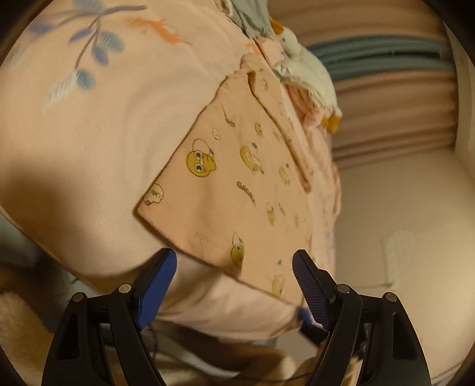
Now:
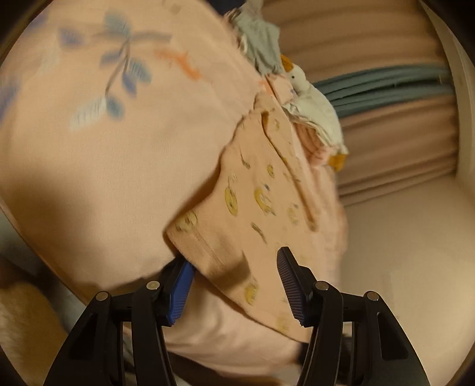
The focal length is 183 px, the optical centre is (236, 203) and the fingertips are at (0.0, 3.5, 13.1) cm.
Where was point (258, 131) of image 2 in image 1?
[244, 90]
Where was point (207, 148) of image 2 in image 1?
[185, 108]
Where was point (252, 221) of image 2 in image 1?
[238, 181]
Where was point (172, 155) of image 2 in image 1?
[146, 117]
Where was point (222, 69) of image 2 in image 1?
[204, 32]
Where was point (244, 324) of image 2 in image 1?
[235, 289]
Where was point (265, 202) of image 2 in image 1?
[253, 160]
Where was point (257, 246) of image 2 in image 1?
[244, 207]
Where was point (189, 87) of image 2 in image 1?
[165, 50]
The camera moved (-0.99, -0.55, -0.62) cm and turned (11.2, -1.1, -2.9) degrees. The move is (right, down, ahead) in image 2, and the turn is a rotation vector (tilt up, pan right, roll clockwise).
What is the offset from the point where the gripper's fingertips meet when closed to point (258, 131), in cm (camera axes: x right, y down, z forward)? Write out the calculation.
Same point in image 1: (244, 90)
Lens distortion: too large to triangulate
Estimated depth ≈ 26.4 cm
Right of the camera ≈ 3.3 cm
Down from the camera ≈ -11.0 cm
Offset = (right, down, depth) - fingertips = (3.3, -11.0, 26.4) - (0.0, 3.5, 13.1) = (3.3, -14.5, 13.3) cm
Would the fingertips close on that exact spot? no
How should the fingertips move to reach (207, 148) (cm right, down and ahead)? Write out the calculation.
Same point in image 1: (185, 108)
Lens distortion: too large to triangulate
Estimated depth ≈ 15.0 cm
Right of the camera ≈ -2.5 cm
Down from the camera ≈ -4.7 cm
Offset = (right, down, depth) - fingertips = (-2.5, -4.7, 15.0) - (0.0, 3.5, 13.1) = (-2.5, -8.2, 1.9) cm
Would the fingertips close on that exact spot? no
